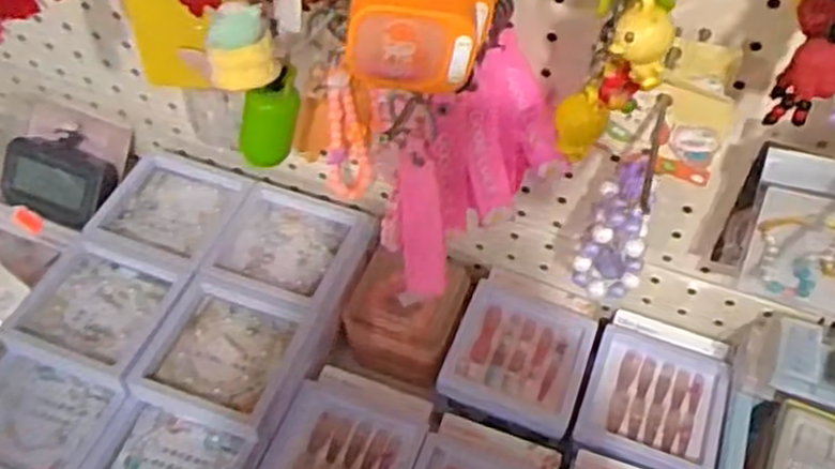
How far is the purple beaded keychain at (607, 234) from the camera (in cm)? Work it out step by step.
Edges: (643, 151), (601, 299)
Physical span ≈ 8.4 cm
Span in pixels = √((643 − 601)² + (299 − 151)²) = 154 px
Focal length ≈ 830 px
Distance = focal length × physical span ÷ span in pixels = 830 × 8.4 ÷ 154 = 45.3 cm
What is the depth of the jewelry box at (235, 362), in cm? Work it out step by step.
Edges: (154, 336), (303, 378)
Physical span ≈ 9.9 cm
Span in pixels = √((303 − 154)² + (378 − 336)²) = 155 px
Distance = focal length × physical span ÷ span in pixels = 830 × 9.9 ÷ 155 = 53.0 cm
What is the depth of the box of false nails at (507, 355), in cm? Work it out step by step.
Edges: (457, 330), (582, 380)
Physical span ≈ 9.3 cm
Span in pixels = √((582 − 457)² + (380 − 330)²) = 135 px
Distance = focal length × physical span ÷ span in pixels = 830 × 9.3 ÷ 135 = 57.2 cm
